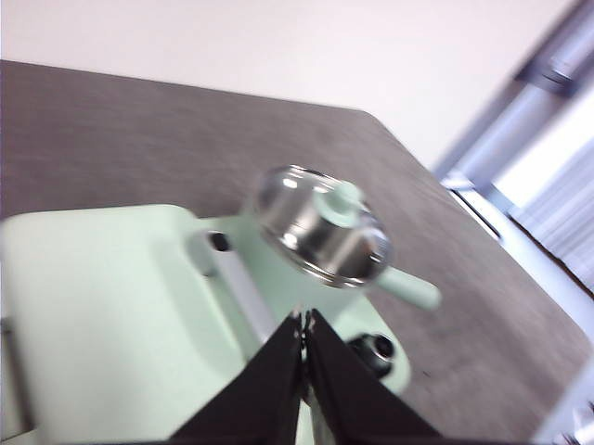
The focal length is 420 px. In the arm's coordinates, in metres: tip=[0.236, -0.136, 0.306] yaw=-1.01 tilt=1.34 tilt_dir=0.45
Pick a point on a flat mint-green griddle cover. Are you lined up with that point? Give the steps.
Flat mint-green griddle cover: at (103, 307)
Where the gripper would land, going straight down: below the image
Offset right in the image ≈ -0.079 m
Offset up in the image ≈ 0.135 m
Image right, in the arm's axes = (cos(yaw), sin(yaw)) = (cos(-1.01), sin(-1.01)) = (0.532, -0.847)
Image up, in the arm's axes = (-sin(yaw), cos(yaw)) = (0.847, 0.532)
Move = offset right × image right + offset up × image up = -0.079 × (0.532, -0.847) + 0.135 × (0.847, 0.532) = (0.072, 0.139) m
New position = tip + move = (0.236, -0.136) + (0.072, 0.139) = (0.308, 0.003) m
Distance to move = √(0.072² + 0.139²) = 0.157 m
Lined up (within 0.02 m)? 0.157 ≥ 0.02, so no
